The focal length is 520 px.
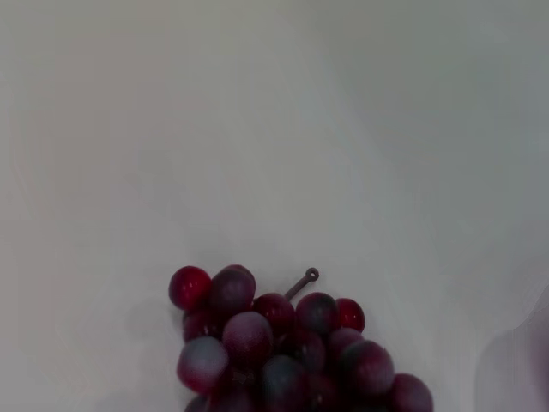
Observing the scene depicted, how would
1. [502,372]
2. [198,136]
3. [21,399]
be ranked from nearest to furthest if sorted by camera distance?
[21,399] < [502,372] < [198,136]

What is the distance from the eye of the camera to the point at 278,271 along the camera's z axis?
261 millimetres

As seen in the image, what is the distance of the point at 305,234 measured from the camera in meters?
0.272

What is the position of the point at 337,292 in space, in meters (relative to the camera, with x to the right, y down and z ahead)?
(0.034, 0.042, 0.259)

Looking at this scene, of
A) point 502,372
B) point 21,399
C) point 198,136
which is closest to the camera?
point 21,399

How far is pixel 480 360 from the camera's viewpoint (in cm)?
25.1

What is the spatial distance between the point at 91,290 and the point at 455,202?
196mm

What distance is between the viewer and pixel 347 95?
319 mm

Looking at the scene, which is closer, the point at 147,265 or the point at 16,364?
the point at 16,364

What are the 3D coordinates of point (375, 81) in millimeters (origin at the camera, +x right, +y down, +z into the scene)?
(66, -79, 326)

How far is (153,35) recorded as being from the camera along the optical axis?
12.78 inches

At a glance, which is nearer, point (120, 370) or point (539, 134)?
point (120, 370)

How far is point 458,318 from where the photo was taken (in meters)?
0.259

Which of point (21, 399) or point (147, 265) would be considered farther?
point (147, 265)

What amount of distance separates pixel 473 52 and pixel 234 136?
0.172 meters

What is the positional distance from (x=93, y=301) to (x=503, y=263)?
207mm

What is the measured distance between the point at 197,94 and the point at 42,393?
176 millimetres

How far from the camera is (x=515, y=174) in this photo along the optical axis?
0.304 metres

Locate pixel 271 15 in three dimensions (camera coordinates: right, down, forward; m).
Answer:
(0.002, -0.126, 0.343)

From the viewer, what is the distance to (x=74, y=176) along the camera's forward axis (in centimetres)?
27.5

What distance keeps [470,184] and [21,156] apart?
245 millimetres

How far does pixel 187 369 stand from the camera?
186mm
